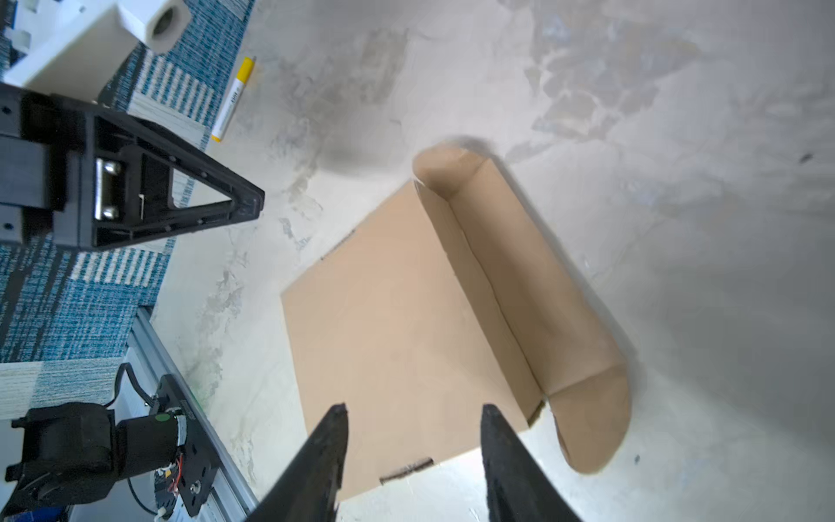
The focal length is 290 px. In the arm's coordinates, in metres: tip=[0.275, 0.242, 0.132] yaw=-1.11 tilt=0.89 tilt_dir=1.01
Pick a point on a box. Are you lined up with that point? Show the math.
Box: pixel (442, 318)
Where the gripper would land if it went straight down: (482, 393)
Gap right in the image ~ -0.021 m
Gap up in the image ~ 0.036 m
Image right, in the arm's axes = (cos(yaw), sin(yaw)) = (cos(-1.11), sin(-1.11)) = (0.445, -0.896)
Image up, in the arm's axes = (-sin(yaw), cos(yaw)) = (0.896, 0.445)
Move = gap right * image right + gap up * image up = -0.021 * (0.445, -0.896) + 0.036 * (0.896, 0.445) = (0.023, 0.035) m
Target = tip + move = (0.275, 0.242) + (0.023, 0.035) = (0.298, 0.277) m
Distance to move = sqrt(0.023**2 + 0.035**2) = 0.042 m
Lined up (within 0.02 m)? 0.042 >= 0.02, so no
